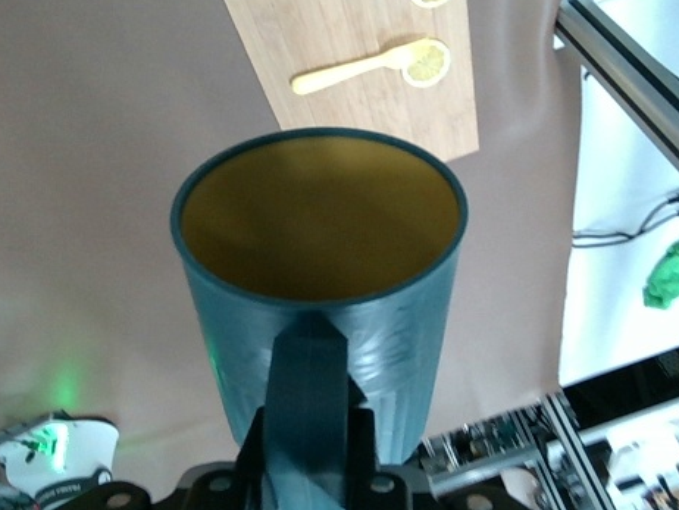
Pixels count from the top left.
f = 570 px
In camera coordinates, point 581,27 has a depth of 61.2 cm.
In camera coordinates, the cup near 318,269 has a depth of 21.1 cm.
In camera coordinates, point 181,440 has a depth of 125.5 cm.
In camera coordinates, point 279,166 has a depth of 18.7 cm.
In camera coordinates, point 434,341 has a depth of 16.6 cm.
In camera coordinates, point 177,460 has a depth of 132.6 cm.
